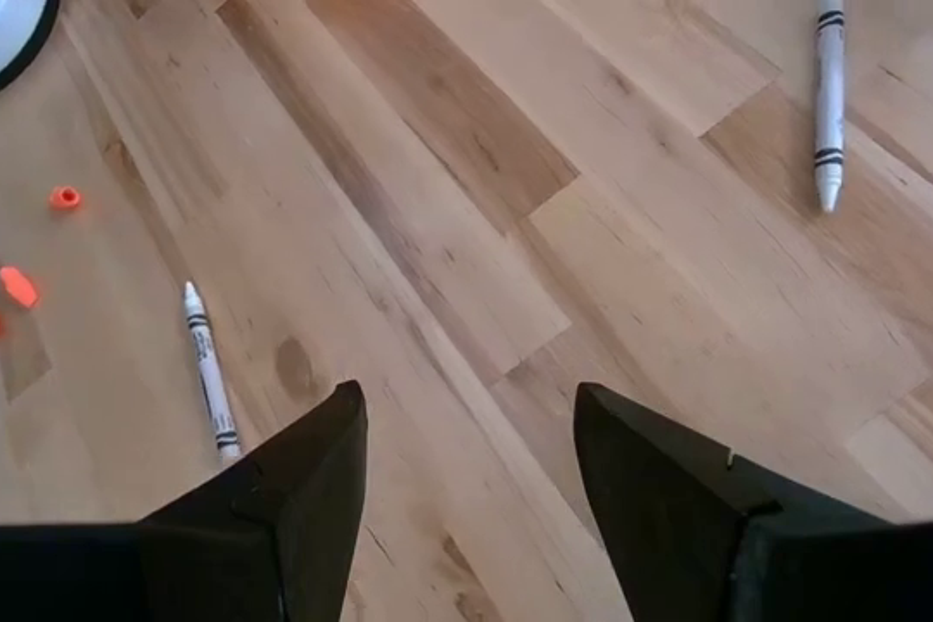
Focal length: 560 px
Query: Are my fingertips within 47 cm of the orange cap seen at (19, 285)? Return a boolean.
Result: true
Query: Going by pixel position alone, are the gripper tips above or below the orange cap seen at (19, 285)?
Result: below
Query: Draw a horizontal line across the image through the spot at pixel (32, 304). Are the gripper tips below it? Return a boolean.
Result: true
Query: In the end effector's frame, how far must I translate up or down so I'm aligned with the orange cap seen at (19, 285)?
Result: down: 4.1 cm
